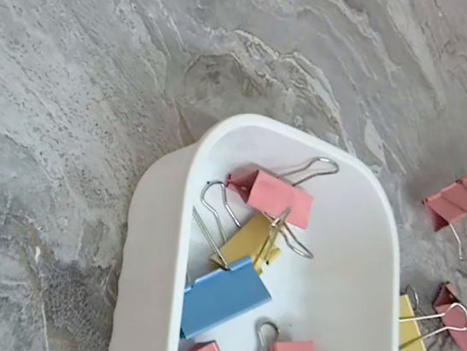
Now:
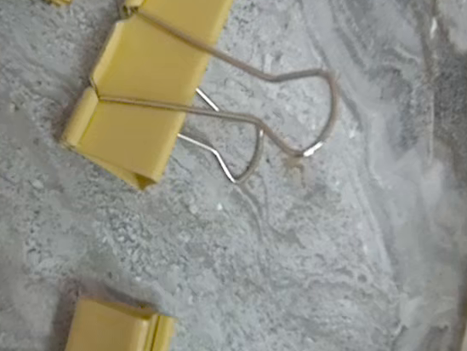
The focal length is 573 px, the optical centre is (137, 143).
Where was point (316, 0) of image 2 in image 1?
out of view
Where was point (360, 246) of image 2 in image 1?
out of view
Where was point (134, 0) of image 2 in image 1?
out of view
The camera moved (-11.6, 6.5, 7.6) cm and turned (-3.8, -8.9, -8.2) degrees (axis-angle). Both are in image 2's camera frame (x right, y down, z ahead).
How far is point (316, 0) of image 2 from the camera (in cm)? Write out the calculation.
Match in image 1: out of view, so can't triangulate
Depth by eye: about 18.1 cm
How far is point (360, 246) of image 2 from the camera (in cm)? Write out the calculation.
Match in image 1: out of view, so can't triangulate
Depth by eye: about 18.9 cm
